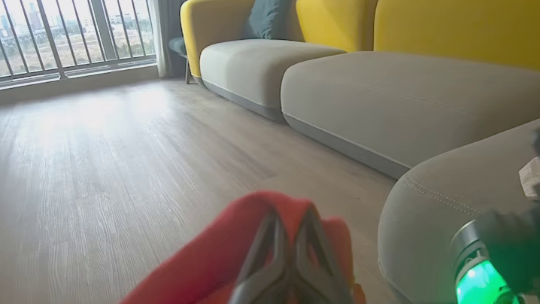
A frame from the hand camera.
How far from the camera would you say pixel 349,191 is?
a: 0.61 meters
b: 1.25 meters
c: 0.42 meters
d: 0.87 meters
b
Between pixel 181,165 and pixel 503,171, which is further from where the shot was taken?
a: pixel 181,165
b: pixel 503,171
a
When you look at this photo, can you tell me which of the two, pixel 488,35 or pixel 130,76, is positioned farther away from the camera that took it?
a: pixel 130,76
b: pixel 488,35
a
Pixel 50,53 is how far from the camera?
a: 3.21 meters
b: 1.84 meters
a
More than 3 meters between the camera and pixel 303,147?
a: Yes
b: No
b
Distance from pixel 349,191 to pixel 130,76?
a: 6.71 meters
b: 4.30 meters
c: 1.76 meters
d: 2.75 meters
d
